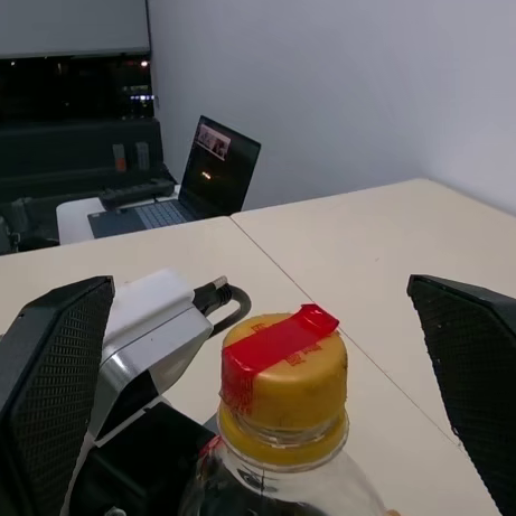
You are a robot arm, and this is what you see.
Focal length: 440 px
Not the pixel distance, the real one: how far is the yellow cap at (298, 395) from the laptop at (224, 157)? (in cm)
approx. 91.8 cm
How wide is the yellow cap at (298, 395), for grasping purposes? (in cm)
approx. 2.8 cm
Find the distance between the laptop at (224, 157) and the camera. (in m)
approx. 0.973 m
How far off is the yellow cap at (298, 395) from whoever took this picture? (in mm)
approx. 86 mm
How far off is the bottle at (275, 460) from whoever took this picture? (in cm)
approx. 9.3 cm
